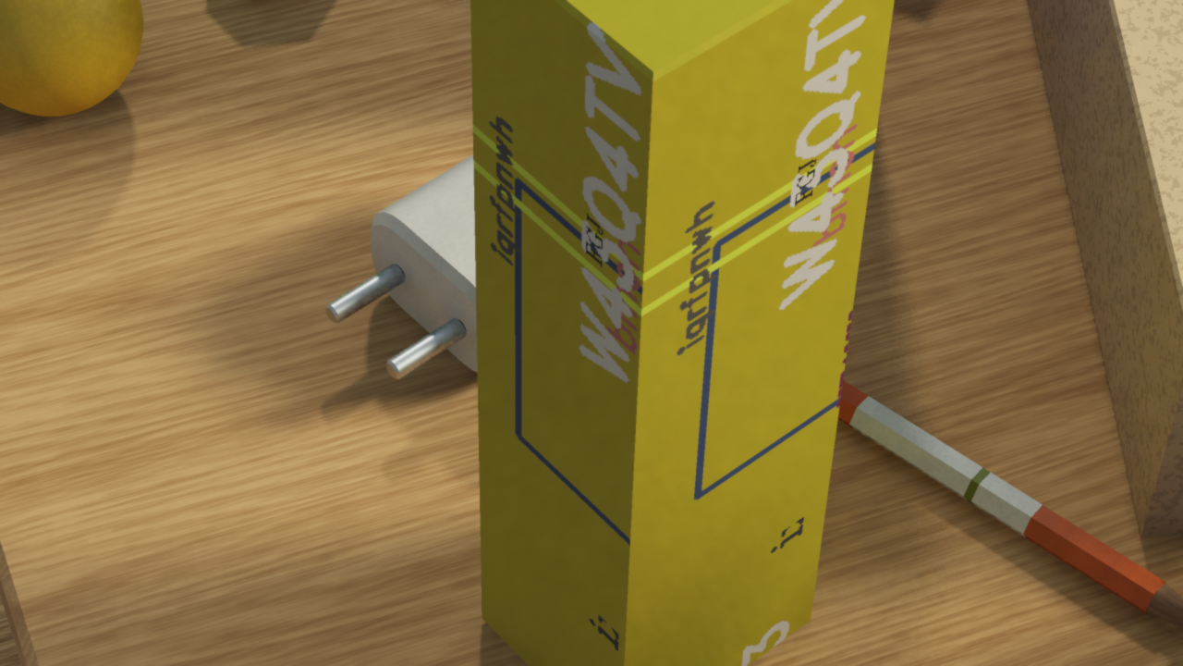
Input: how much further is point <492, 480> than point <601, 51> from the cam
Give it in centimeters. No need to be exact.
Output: 10 centimetres
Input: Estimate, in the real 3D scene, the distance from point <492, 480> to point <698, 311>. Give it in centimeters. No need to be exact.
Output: 8 centimetres
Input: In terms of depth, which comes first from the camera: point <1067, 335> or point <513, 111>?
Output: point <513, 111>
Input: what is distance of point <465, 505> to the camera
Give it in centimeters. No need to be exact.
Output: 54 centimetres
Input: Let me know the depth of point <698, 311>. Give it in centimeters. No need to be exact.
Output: 42 centimetres
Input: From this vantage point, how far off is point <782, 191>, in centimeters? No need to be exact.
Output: 42 centimetres
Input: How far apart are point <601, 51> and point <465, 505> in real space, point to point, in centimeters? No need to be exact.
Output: 18 centimetres
